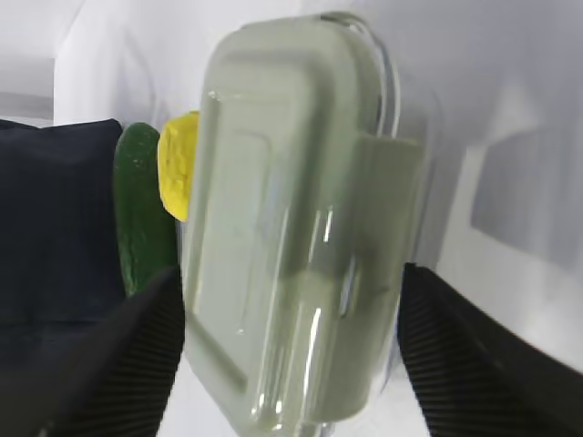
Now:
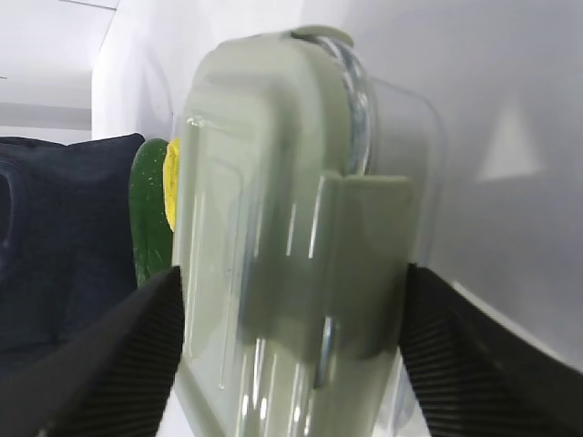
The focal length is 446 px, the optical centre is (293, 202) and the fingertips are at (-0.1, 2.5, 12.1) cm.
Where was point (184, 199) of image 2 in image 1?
[201, 169]
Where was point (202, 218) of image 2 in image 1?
[223, 184]
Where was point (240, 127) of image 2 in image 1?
[272, 98]
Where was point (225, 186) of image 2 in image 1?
[250, 153]
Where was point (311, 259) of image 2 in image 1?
[341, 205]
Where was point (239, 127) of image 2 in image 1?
[271, 98]
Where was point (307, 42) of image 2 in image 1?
[337, 24]
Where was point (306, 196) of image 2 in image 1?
[339, 154]
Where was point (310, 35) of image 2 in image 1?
[338, 18]
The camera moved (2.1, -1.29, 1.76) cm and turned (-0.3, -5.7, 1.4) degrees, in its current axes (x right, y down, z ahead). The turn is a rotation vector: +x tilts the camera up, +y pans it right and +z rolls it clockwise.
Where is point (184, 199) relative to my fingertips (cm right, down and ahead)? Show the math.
In image 1: (201, 169)
Lens distortion: small
With the camera's turn undone = (201, 169) rotated by (0.3, 5.7, -1.4) degrees = (246, 169)
Parallax in x = 246 - 184 = 62 px
Pixels from centre = 246 - 293 = -47 px
Depth = (focal length * move right - pixels from centre * move ahead) / parallax = (446 * 2.1 - (-47) * 1.76) / 62 = (936.6 - (-82.72)) / 62 = 1019.32 / 62 = 16.4 cm
Right of the camera = (x - centre x) * depth / focal length = (184 - 293) * 16.4 / 446 = -4.0 cm
Down from the camera = (y - centre y) * depth / focal length = (199 - 202) * 16.4 / 446 = -0.1 cm
From the fingertips = (right, down, depth) - fingertips = (-4.0, -0.1, 16.4) - (-0.1, 2.5, 12.1) = (-3.9, -2.6, 4.3) cm
If I closed now, would that point be between the fingertips? no
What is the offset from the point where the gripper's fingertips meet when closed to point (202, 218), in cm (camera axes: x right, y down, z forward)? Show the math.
In image 1: (223, 184)
Lens distortion: small
With the camera's turn undone = (223, 184) rotated by (0.3, 5.7, -1.4) degrees = (267, 183)
Parallax in x = 267 - 202 = 65 px
Pixels from centre = 267 - 293 = -26 px
Depth = (focal length * move right - pixels from centre * move ahead) / parallax = (446 * 2.1 - (-26) * 1.76) / 65 = (936.6 - (-45.76)) / 65 = 982.36 / 65 = 15.1 cm
Right of the camera = (x - centre x) * depth / focal length = (202 - 293) * 15.1 / 446 = -3.1 cm
Down from the camera = (y - centre y) * depth / focal length = (218 - 202) * 15.1 / 446 = 0.5 cm
From the fingertips = (right, down, depth) - fingertips = (-3.1, 0.5, 15.1) - (-0.1, 2.5, 12.1) = (-3.0, -2.0, 3.0) cm
If I closed now, would that point be between the fingertips? no
